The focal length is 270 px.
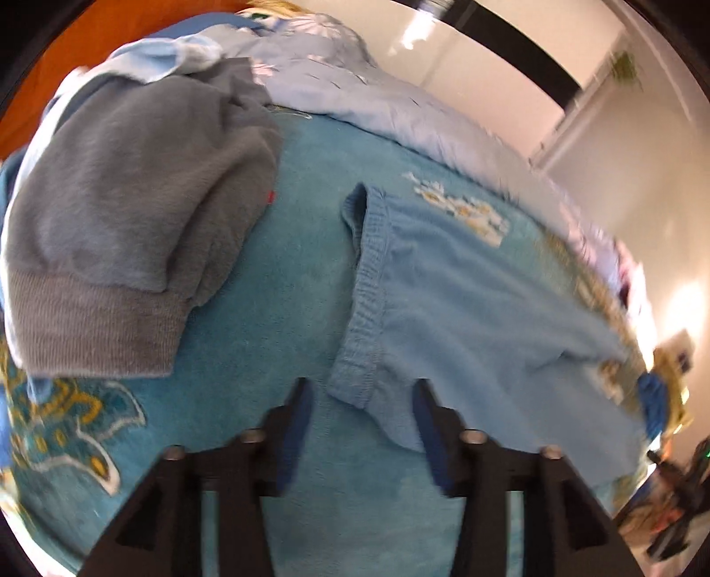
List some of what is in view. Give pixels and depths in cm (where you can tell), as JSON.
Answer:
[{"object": "teal floral blanket", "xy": [289, 289], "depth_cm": 19.2}, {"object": "light blue fleece trousers", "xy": [466, 311], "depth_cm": 23.5}, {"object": "ribbed hem", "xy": [100, 326]}]

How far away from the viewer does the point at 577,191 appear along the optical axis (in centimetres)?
211.8

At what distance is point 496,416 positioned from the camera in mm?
177

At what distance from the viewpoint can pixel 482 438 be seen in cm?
7.6

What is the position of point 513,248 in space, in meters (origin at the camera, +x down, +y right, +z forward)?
(-0.112, 0.264, 0.407)

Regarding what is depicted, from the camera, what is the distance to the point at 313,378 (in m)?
0.16

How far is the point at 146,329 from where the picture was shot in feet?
0.32

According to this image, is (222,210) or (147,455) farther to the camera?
(222,210)

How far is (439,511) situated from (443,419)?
109 mm

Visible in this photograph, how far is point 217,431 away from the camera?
12.2 centimetres

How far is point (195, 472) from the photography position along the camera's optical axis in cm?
6.1

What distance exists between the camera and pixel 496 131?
1.41m

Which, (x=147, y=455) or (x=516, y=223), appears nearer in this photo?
(x=147, y=455)

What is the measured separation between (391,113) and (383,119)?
25 millimetres

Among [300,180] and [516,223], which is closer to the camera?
[300,180]

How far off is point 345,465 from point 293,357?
73mm

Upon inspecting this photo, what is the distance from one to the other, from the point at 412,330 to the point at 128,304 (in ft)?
0.56

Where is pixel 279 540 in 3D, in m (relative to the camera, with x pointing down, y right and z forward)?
(0.118, -0.041, 0.101)
